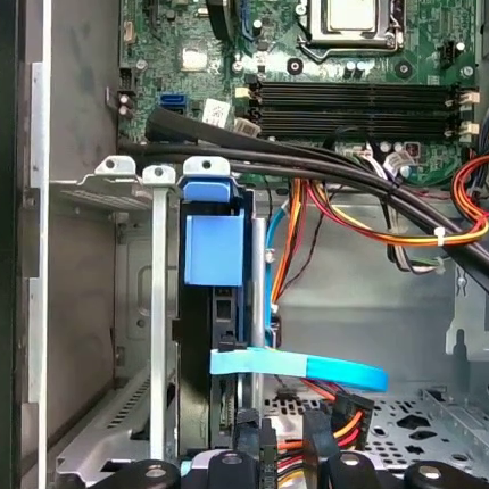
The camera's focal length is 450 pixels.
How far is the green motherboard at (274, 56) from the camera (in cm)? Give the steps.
Actual span ≈ 24.5 cm
Edges: (121, 56), (474, 56)
Span in the image = 474 − 121 = 353 px
Depth = focal length × actual span / span in the image = 450 × 24.5 / 353 = 31.2 cm
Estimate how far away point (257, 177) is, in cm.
30.9
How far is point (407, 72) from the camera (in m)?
0.308
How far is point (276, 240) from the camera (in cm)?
32.7
